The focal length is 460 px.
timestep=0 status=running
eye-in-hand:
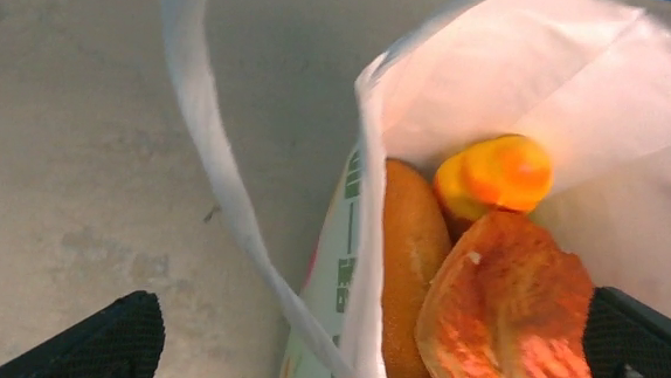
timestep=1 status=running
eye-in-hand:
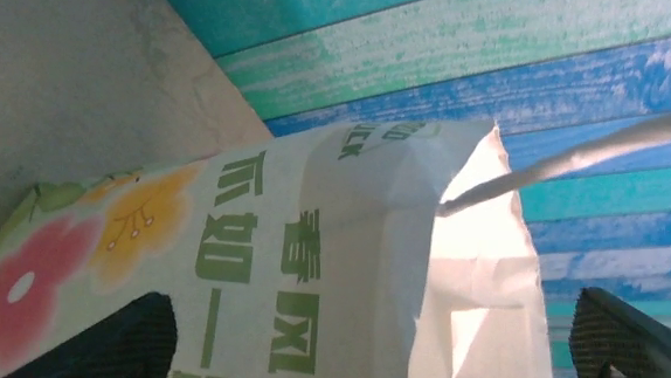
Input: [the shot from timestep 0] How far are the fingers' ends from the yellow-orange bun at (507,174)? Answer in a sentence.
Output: The yellow-orange bun at (507,174) is 17.1 centimetres away.
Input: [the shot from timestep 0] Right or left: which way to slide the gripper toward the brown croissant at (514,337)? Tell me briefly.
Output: The brown croissant at (514,337)? right.
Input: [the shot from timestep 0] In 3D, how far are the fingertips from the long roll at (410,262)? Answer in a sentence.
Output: That's about 14.1 centimetres.
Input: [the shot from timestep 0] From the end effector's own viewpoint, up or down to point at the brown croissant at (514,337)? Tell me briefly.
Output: Down, in the camera frame.
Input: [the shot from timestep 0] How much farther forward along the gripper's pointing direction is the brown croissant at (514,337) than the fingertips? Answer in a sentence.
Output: The brown croissant at (514,337) is 5.6 centimetres ahead.
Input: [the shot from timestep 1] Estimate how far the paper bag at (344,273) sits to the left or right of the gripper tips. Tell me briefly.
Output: Best guess: 0.7 centimetres to the left.
